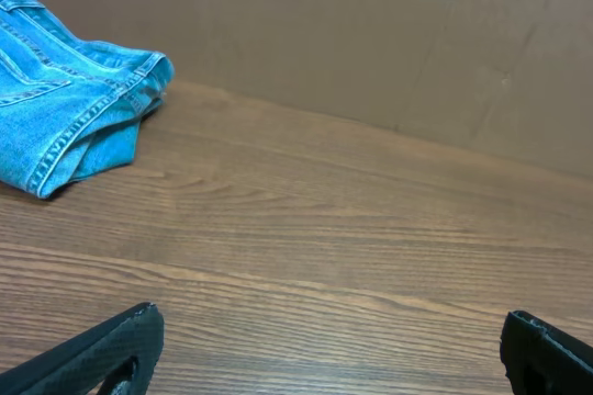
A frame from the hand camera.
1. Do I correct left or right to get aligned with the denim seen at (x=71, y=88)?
Left!
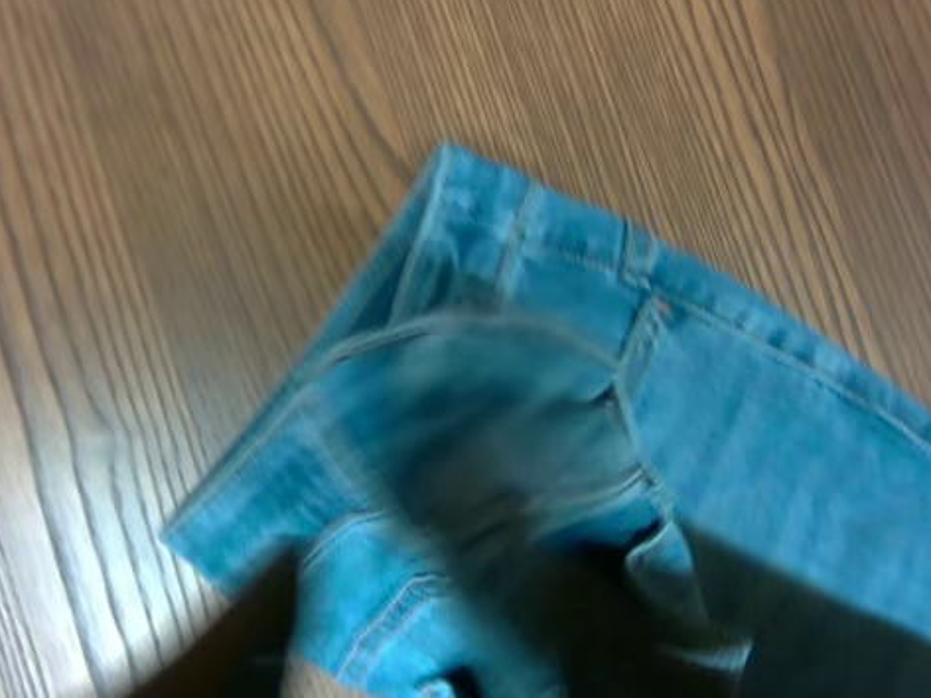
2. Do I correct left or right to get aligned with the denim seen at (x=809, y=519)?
Right!
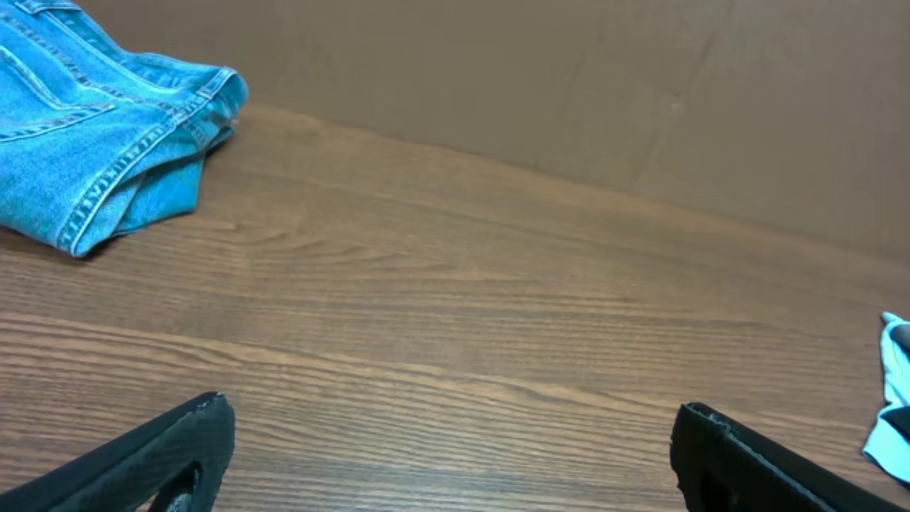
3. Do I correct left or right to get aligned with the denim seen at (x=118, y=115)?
Left!
